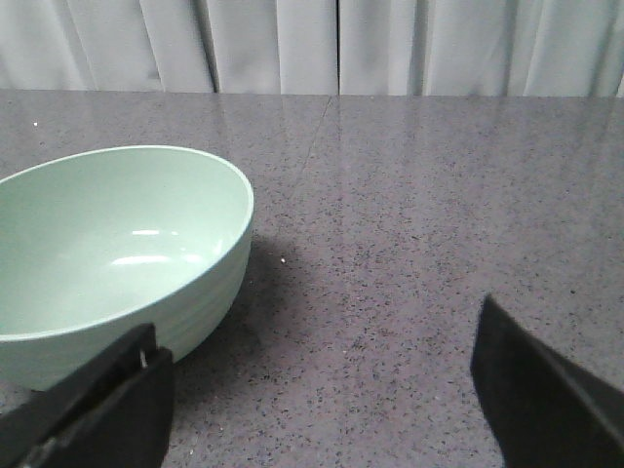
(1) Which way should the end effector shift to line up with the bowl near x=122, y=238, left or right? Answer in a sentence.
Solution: With respect to the fingers, the bowl is located on the left.
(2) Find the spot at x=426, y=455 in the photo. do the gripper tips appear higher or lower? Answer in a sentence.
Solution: The gripper tips are higher in the photo.
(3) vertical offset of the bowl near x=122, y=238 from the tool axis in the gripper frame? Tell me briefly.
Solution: Go 7.7 cm down.
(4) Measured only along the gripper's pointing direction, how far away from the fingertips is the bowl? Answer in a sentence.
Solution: The forward distance from the fingertips along the gripper's axis to the bowl is 26.0 cm.
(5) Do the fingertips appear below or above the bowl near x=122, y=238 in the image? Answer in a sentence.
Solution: The fingertips appear below the bowl near x=122, y=238 in the image.
